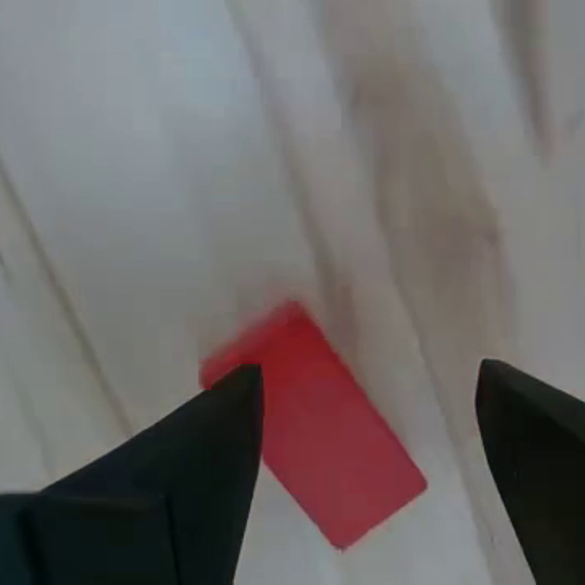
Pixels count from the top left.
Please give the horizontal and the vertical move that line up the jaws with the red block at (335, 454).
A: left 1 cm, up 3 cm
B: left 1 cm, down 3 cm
B

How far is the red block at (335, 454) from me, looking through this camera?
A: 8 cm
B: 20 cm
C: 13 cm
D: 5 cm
C

